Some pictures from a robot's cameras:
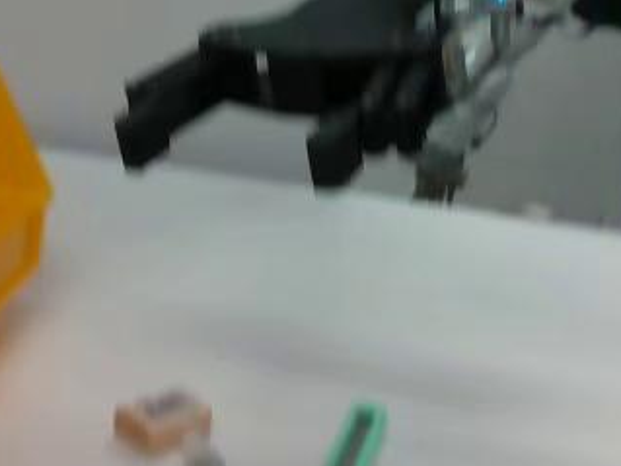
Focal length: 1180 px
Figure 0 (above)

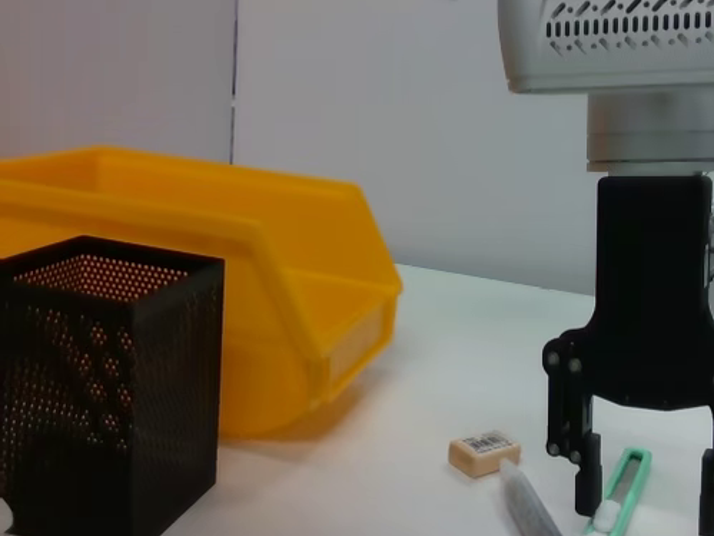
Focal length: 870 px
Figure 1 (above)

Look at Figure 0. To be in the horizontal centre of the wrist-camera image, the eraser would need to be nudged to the right.
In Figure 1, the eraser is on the right.
